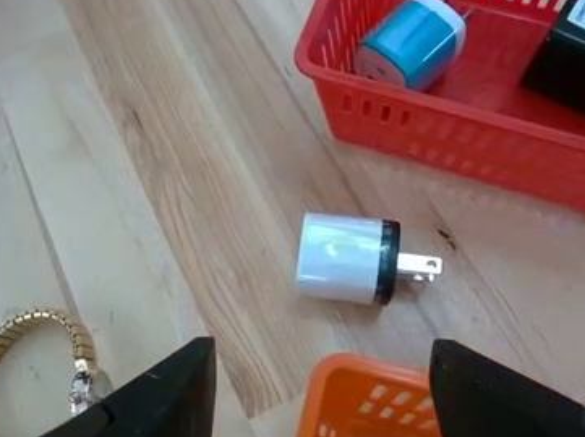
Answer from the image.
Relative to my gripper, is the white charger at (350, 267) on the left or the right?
Hmm, right.

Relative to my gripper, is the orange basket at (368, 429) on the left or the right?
Hmm, right.

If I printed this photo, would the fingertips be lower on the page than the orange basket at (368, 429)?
No.

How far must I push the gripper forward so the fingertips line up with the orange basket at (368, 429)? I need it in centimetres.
6.0 cm in the pointing direction.

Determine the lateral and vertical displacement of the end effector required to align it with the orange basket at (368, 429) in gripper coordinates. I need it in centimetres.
It's 2.4 cm right and 6.4 cm down.

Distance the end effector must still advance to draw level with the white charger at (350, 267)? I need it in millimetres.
About 73 mm, forward only.

